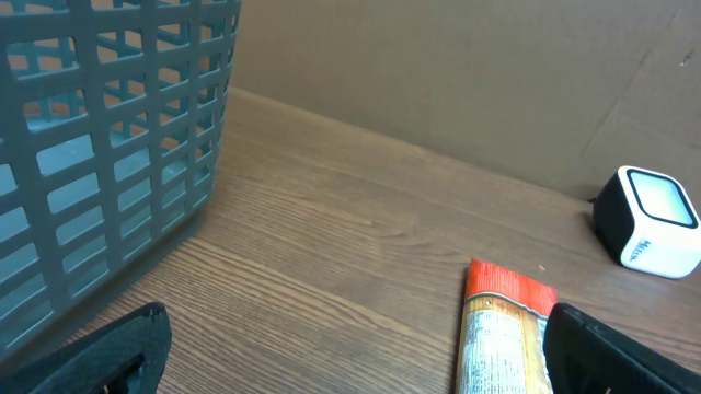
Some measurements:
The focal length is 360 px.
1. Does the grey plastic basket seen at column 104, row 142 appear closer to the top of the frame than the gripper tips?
yes
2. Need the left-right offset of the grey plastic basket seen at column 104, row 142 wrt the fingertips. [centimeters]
13 centimetres left
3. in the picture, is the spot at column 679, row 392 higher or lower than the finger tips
lower
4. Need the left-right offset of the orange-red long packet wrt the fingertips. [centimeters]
12 centimetres right
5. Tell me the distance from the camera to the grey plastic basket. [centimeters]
18 centimetres
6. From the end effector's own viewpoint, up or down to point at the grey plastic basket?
up
